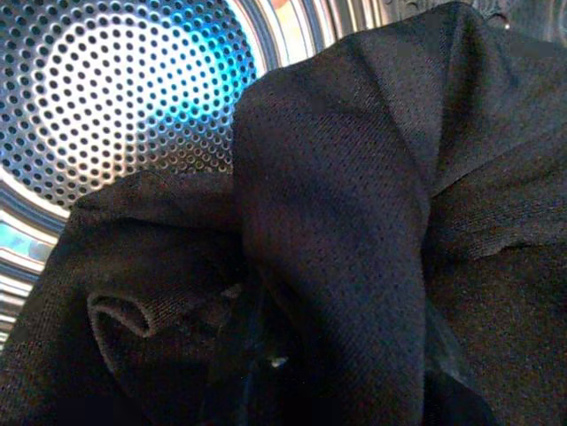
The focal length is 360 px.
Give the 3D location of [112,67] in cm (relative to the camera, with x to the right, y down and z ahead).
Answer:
(-18.4, -15.3, 38.0)

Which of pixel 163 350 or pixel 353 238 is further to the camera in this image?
pixel 163 350

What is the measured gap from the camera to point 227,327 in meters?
0.072

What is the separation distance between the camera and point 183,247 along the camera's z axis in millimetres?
90

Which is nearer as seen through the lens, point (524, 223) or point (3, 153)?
point (524, 223)

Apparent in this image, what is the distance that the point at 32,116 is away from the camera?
0.359 meters

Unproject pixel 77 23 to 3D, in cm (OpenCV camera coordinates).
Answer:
(-20.6, -18.6, 35.4)

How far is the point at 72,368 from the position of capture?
0.083m

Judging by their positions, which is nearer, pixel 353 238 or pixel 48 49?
pixel 353 238

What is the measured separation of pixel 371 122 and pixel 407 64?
0.018 m

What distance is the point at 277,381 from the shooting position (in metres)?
0.063

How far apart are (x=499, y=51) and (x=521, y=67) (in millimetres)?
11

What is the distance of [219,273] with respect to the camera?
0.289ft

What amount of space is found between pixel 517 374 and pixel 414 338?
0.134 ft

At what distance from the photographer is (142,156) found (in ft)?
1.354

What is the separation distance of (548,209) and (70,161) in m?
0.423

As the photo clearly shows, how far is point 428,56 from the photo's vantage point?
0.071m

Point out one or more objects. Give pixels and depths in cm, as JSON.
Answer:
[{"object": "perforated steel drum", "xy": [133, 98], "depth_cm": 39.4}]
